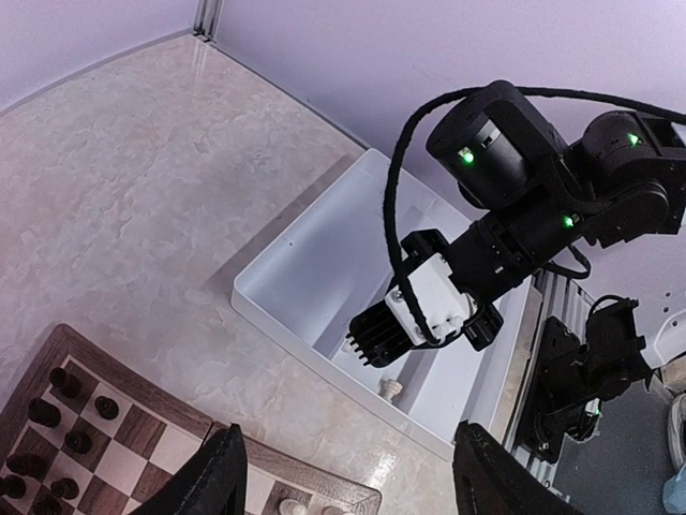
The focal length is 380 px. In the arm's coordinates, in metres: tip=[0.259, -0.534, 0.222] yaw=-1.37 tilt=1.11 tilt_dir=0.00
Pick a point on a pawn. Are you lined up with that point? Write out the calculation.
Pawn: pixel (44, 413)
Going straight down, the gripper lands at: (246, 472)
Error right in the image ≈ -0.146 m
Error up in the image ≈ 0.010 m
Image right, in the arm's axes = (cos(yaw), sin(yaw)) = (cos(-1.37), sin(-1.37)) = (0.199, -0.980)
Image up, in the arm's axes = (-sin(yaw), cos(yaw)) = (0.980, 0.199)
Move = error right × image right + error up × image up = -0.146 × (0.199, -0.980) + 0.010 × (0.980, 0.199) = (-0.019, 0.145) m
Target = tip + move = (0.259, -0.534) + (-0.019, 0.145) = (0.240, -0.389) m
Distance to move = √((-0.019)² + 0.145²) = 0.146 m
Lined up (within 0.02 m)? 0.146 ≥ 0.02, so no
